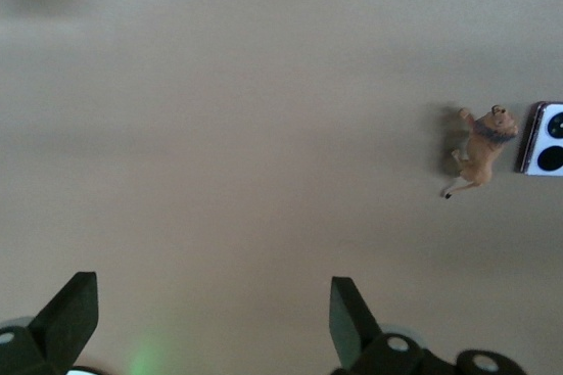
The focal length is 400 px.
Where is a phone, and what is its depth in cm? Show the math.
Pixel: (541, 154)
Endpoints: (540, 102), (540, 175)
Apparent size = 175 - 102 = 73 px
Real size ≈ 8.4 cm
Depth = focal length · real size / apparent size = 400 · 8.4 / 73 = 46.0 cm
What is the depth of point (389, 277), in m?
0.535
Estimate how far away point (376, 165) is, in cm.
48.3
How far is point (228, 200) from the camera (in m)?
0.515
